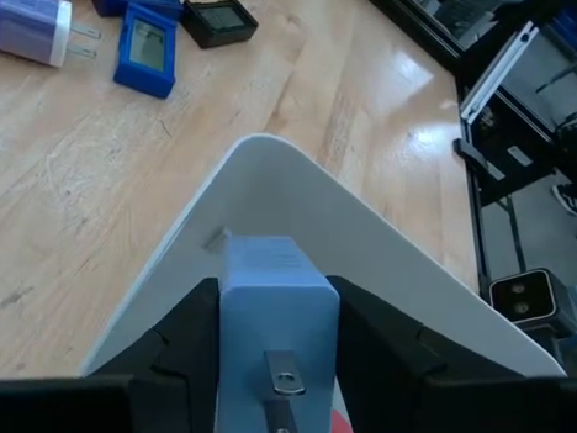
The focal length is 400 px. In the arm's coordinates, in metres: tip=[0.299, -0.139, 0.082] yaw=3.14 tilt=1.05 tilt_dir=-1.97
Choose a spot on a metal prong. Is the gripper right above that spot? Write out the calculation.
Metal prong: pixel (282, 378)
Going straight down, the gripper lands at: (270, 290)
Gap right in the picture: about -0.006 m (measured parallel to the ground, though from here the point appears right of the landing spot)
Gap up in the picture: about -0.025 m
Picture right, in the arm's axes = (cos(yaw), sin(yaw)) = (cos(3.14), sin(3.14)) = (-1.000, 0.002)
Picture up, in the arm's axes = (-sin(yaw), cos(yaw)) = (-0.002, -1.000)
Move = gap right * picture right + gap up * picture up = -0.006 * (-1.000, 0.002) + (-0.025) * (-0.002, -1.000) = (0.006, 0.025) m
Goal = tip + move = (0.299, -0.139) + (0.006, 0.025) = (0.305, -0.114) m
Distance to move = sqrt(0.006^2 + 0.025^2) = 0.026 m
Lined up (within 0.02 m)? 0.026 >= 0.02, so no
